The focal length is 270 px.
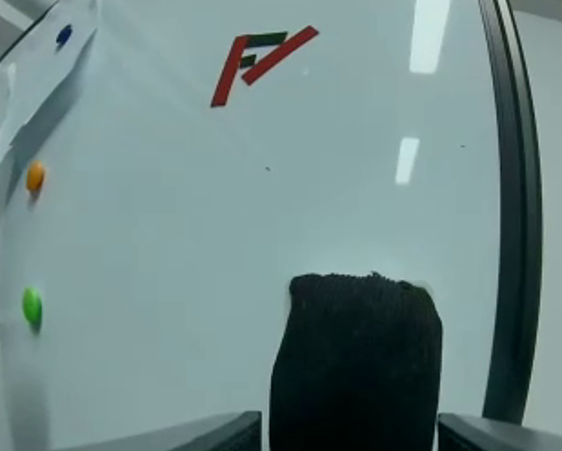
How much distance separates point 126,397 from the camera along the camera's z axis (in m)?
0.149

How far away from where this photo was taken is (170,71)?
193 mm

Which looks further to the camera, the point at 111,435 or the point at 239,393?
the point at 111,435

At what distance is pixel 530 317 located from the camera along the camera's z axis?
8.3 centimetres

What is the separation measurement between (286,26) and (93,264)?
0.199 metres

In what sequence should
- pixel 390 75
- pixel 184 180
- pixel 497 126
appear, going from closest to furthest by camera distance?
pixel 497 126 → pixel 390 75 → pixel 184 180

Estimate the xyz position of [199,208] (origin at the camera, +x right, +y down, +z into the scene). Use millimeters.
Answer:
(-45, -10, 153)

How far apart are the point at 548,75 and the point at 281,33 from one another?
0.159 metres

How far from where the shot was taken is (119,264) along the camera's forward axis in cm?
16.9

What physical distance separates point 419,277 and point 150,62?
0.245 metres

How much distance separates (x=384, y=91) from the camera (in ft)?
0.431

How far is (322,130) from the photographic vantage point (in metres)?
0.138

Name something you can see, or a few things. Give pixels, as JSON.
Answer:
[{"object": "black eraser", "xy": [357, 410]}]

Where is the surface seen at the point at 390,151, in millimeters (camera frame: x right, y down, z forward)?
(50, -36, 123)

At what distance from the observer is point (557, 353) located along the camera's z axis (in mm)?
74

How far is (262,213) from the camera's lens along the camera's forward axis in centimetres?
13.8

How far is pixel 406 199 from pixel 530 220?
0.192 feet

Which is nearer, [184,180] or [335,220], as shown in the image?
[335,220]
